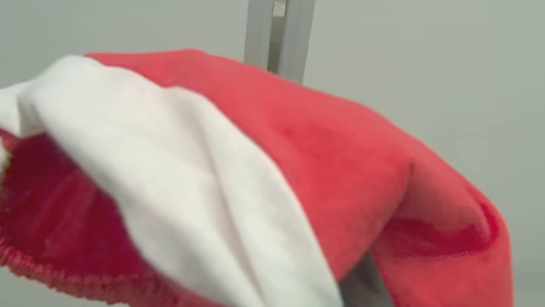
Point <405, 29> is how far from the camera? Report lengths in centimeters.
about 65.6cm

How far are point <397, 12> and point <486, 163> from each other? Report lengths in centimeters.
about 29.3cm

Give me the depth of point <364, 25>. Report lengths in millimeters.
about 646mm

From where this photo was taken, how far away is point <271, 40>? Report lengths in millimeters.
about 645mm

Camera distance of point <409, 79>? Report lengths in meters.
about 0.684m

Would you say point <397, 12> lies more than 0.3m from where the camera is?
yes

